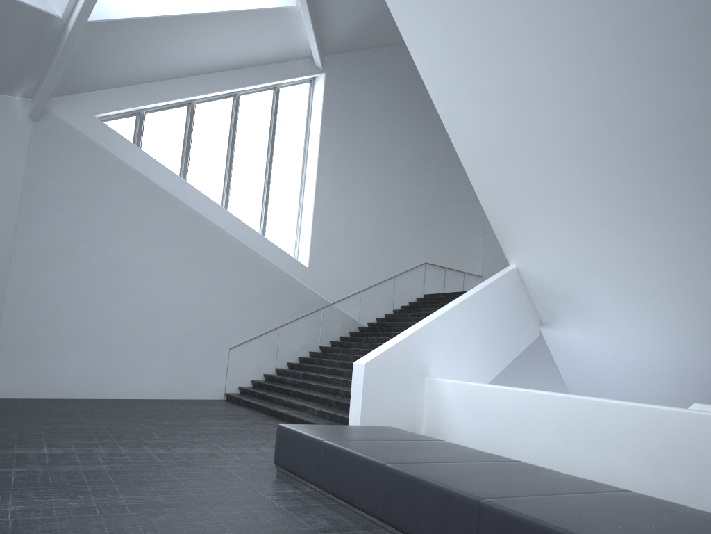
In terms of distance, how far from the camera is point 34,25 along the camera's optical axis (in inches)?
422

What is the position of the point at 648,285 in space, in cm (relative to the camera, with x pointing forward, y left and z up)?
(1096, -521, -33)

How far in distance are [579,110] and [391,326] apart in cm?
1001

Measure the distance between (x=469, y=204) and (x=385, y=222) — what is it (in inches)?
188

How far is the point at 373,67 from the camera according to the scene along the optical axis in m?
19.8

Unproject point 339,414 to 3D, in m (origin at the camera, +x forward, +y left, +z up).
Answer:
(10.71, 0.28, -2.57)

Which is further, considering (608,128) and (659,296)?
(659,296)

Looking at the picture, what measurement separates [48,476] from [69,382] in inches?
297

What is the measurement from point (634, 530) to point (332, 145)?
15995mm

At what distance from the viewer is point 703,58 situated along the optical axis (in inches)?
274

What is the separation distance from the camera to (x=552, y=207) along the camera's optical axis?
11456mm

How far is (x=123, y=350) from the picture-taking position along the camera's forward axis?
1372 cm

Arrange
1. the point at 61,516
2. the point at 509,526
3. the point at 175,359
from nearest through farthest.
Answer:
the point at 509,526, the point at 61,516, the point at 175,359

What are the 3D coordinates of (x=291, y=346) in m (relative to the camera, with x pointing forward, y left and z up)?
(17.00, 1.77, -2.20)

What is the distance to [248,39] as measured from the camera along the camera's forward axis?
15.3m

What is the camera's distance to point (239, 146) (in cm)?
1683

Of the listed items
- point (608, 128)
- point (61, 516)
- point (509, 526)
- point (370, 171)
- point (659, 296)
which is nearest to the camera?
point (509, 526)

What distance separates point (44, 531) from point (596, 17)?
7.90 m

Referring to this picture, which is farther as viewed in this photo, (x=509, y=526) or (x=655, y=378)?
(x=655, y=378)

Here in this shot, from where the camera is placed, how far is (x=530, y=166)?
11.0 m

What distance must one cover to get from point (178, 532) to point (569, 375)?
14.2 meters

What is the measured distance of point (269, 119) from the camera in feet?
57.6
